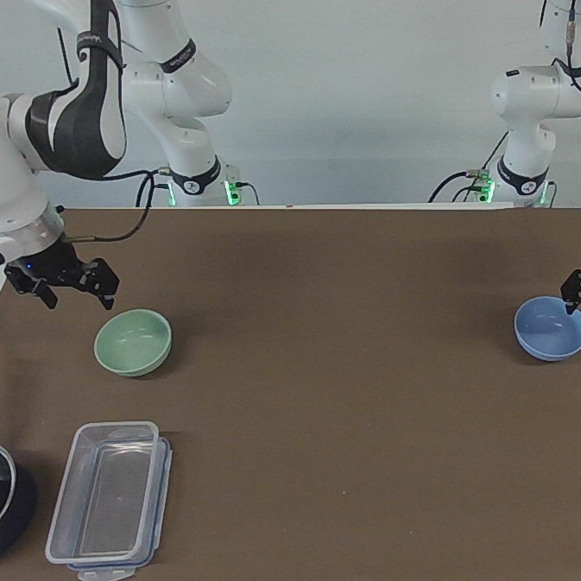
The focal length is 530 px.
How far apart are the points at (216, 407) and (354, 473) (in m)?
0.274
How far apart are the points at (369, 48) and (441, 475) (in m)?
1.262
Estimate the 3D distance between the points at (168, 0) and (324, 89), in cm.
76.8
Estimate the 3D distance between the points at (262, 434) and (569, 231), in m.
0.814
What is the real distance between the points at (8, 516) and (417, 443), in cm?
63.0
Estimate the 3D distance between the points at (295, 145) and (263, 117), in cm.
14.7
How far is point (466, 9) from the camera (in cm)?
149.1
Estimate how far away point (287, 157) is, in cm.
189.3
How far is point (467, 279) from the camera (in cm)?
113.3
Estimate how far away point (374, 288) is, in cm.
111.3
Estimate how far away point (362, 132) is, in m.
1.811
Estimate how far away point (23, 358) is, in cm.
99.6
